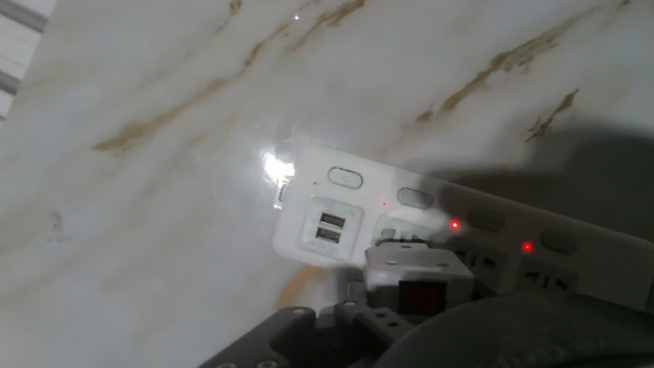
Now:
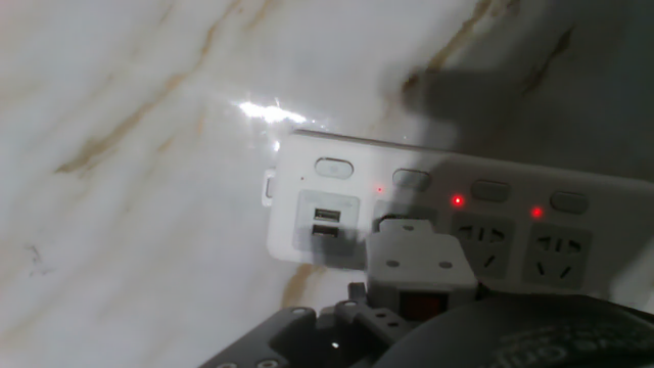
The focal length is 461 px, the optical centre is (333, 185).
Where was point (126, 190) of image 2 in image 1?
[152, 175]
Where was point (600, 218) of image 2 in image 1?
[587, 262]
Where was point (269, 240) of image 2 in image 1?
[275, 236]
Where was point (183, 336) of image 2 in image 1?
[176, 323]
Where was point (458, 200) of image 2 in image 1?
[455, 225]
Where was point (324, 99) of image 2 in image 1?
[345, 120]
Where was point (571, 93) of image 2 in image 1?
[570, 148]
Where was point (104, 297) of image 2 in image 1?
[110, 273]
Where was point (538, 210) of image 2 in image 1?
[528, 245]
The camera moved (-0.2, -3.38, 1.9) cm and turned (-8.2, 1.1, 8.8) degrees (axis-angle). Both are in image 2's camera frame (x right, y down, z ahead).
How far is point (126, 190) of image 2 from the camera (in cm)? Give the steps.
In image 1: (152, 175)
Lens distortion: small
Without the rotation = (152, 175) rotated by (8.2, -1.1, -8.8) degrees = (136, 137)
Disparity in y = 137 − 190 = -53 px
Pixels from centre = 137 − 185 = -48 px
Depth = (focal length × move down − pixels from centre × move ahead) ÷ disparity = (461 × (-3.38) − (-48) × 1.9) ÷ (-53) = (-1558.18 − (-91.2)) ÷ (-53) = -1466.98 ÷ (-53) = 27.7 cm
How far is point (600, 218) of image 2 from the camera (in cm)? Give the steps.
In image 1: (587, 262)
Lens distortion: small
Without the rotation = (587, 262) rotated by (8.2, -1.1, -8.8) degrees = (577, 157)
Disparity in y = 157 − 218 = -61 px
Pixels from centre = 157 − 185 = -28 px
Depth = (focal length × move down − pixels from centre × move ahead) ÷ disparity = (461 × (-3.38) − (-28) × 1.9) ÷ (-61) = (-1558.18 − (-53.2)) ÷ (-61) = -1504.98 ÷ (-61) = 24.7 cm
